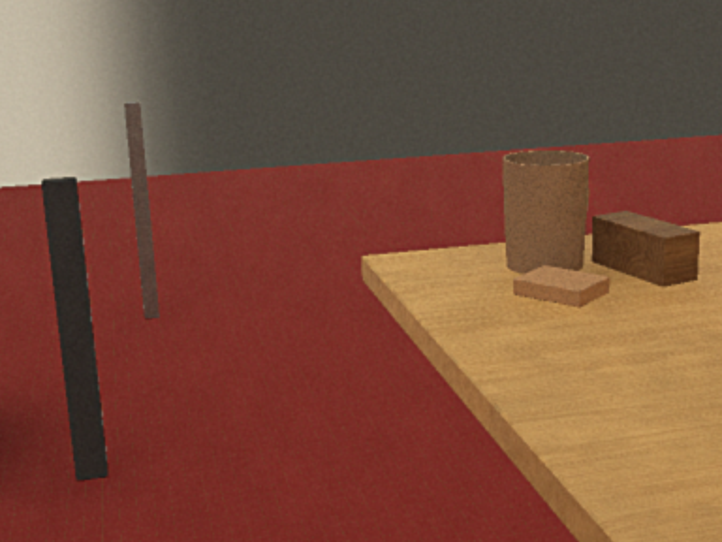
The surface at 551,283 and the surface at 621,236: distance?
~12.2 cm

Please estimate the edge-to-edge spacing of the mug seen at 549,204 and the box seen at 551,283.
~1.6 cm

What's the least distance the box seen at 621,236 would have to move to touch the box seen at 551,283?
~5.5 cm

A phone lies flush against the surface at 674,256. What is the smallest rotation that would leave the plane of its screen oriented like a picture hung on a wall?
~0 deg

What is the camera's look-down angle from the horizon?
~16 deg

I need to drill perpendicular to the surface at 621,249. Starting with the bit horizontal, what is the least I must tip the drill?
~0 deg

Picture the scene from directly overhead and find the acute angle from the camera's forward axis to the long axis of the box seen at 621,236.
~26 deg

